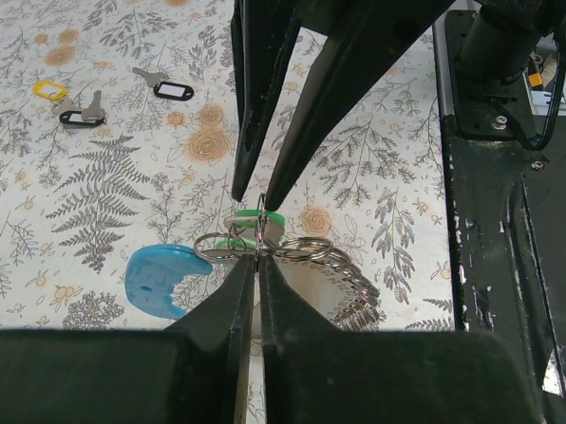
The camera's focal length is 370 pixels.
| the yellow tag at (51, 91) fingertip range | 16.5 inches. |
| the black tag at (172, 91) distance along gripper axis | 11.8 inches. |
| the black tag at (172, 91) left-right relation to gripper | Left. |
